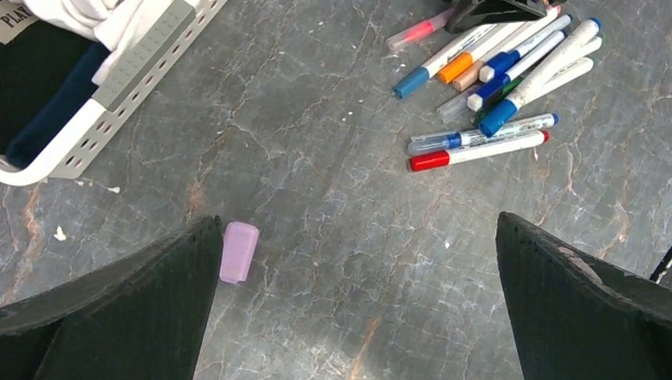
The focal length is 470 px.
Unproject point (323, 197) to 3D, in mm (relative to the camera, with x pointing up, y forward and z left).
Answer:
(-6, 371, 9)

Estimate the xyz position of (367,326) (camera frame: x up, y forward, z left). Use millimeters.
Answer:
(-105, 370, -25)

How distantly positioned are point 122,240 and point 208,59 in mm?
149

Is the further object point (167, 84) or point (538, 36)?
point (538, 36)

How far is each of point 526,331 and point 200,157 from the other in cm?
29.2

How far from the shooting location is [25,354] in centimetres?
6.6

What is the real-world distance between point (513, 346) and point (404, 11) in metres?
0.293

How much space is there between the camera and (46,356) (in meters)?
0.070

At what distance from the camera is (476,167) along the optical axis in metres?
0.387

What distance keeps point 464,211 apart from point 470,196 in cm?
1.4

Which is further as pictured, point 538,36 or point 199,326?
point 538,36

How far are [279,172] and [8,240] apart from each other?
0.635ft

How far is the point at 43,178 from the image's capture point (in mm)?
270

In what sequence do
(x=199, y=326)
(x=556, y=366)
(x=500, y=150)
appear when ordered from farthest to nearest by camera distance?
(x=500, y=150)
(x=199, y=326)
(x=556, y=366)

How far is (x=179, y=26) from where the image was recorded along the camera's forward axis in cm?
28.5

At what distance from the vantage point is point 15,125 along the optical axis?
0.926 ft

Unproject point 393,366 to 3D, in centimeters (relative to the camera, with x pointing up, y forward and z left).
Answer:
(-13.7, 37.1, -4.5)

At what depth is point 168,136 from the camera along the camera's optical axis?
359mm

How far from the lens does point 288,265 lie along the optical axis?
0.365 metres

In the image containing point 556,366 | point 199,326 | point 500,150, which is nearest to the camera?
point 556,366

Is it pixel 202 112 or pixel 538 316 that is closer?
pixel 538 316

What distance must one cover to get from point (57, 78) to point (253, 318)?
207 millimetres

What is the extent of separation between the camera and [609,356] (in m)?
0.079
